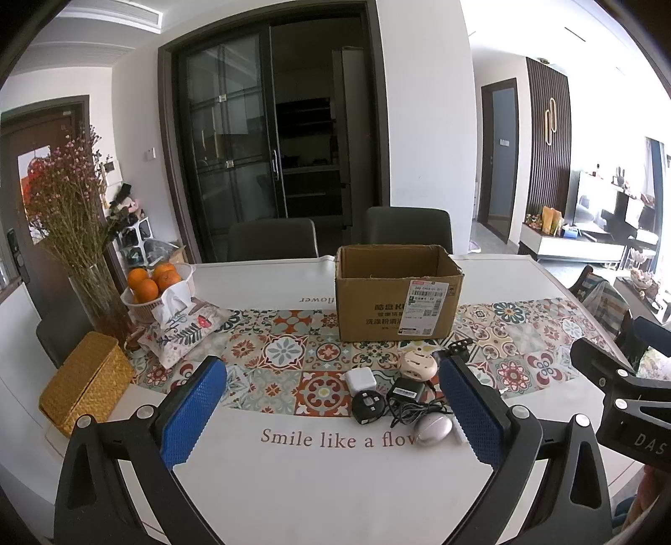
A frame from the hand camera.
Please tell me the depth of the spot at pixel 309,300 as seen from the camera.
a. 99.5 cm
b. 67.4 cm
b
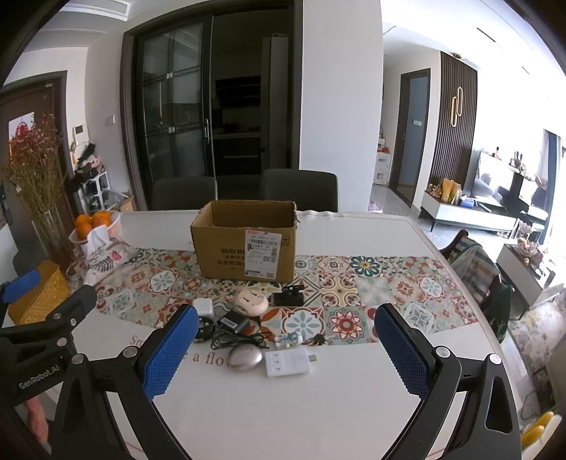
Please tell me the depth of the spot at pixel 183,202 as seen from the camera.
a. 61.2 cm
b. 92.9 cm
b
